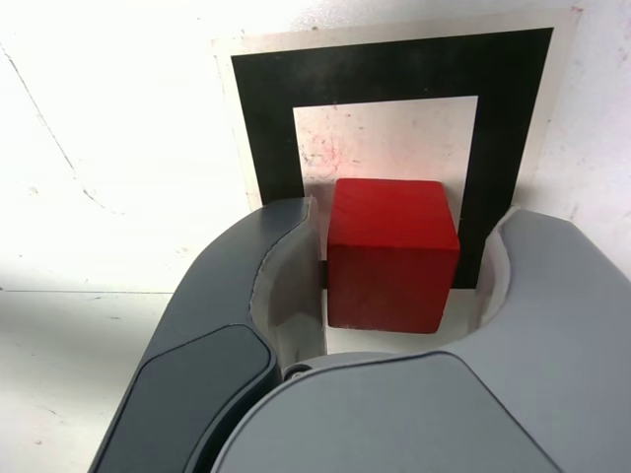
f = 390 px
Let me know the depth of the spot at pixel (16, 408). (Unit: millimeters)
307mm.

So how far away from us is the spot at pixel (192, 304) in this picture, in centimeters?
8.1cm.

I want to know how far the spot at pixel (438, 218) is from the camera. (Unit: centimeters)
12.3cm.

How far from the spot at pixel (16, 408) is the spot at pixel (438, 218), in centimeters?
36.4cm.

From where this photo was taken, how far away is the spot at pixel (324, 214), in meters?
0.159m.

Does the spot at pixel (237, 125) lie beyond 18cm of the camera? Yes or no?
No.

